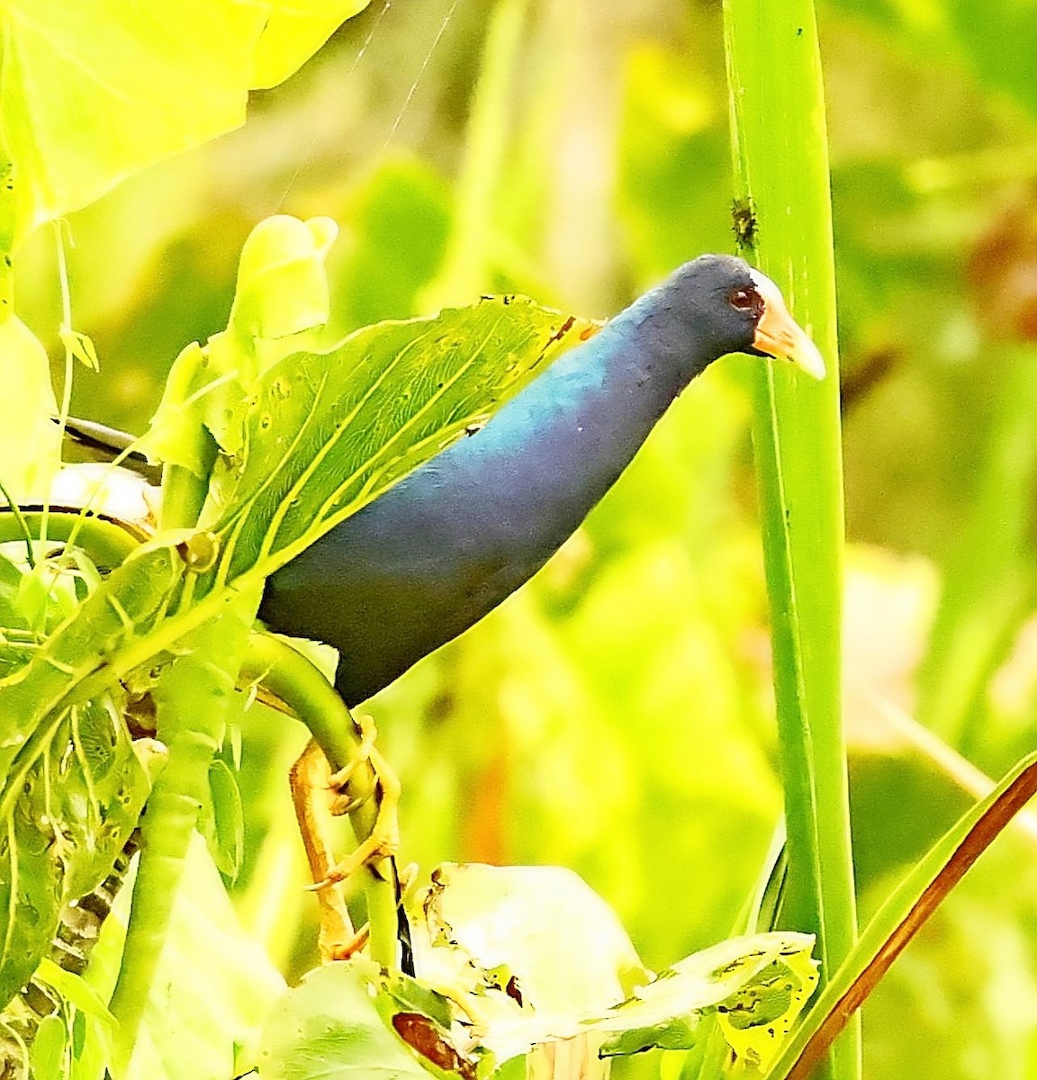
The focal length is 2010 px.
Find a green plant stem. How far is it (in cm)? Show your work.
Pixel: (175, 800)
Endpoints: (117, 1073), (239, 596)
Size in pixels = sqrt((239 - 117)**2 + (1073 - 596)**2) = 492 px
Physical size ~ 17.1 cm
Distance = focal length * physical size / size in pixels = 2010 * 17.1 / 492 = 69.9 cm
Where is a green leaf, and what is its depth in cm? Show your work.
Pixel: (592, 967)
Endpoints: (417, 939), (799, 1006)
Size in pixels = sqrt((799 - 417)**2 + (1006 - 939)**2) = 388 px
Physical size ~ 15.2 cm
Distance = focal length * physical size / size in pixels = 2010 * 15.2 / 388 = 78.7 cm
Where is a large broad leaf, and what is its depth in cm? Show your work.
Pixel: (368, 419)
Endpoints: (203, 523), (544, 309)
Size in pixels = sqrt((544 - 203)**2 + (523 - 309)**2) = 403 px
Physical size ~ 13.6 cm
Distance = focal length * physical size / size in pixels = 2010 * 13.6 / 403 = 67.8 cm
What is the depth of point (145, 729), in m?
0.73
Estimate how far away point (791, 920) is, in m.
0.82
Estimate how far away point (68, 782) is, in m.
0.69
